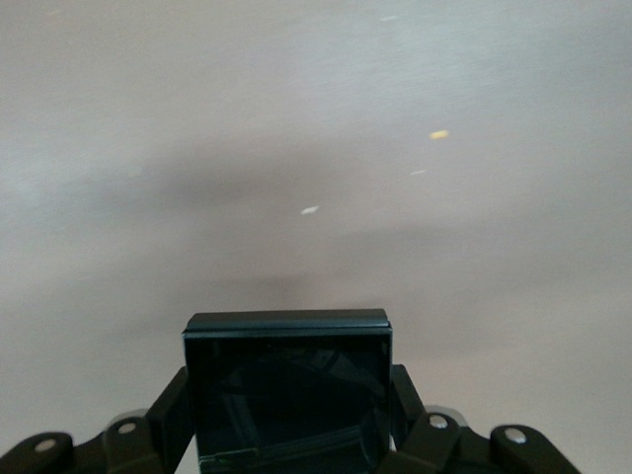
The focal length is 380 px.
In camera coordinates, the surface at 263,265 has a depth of 226 mm.
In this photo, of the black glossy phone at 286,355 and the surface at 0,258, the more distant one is the surface at 0,258.
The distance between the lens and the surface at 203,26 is 189 mm.
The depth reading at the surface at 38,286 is 229 mm.
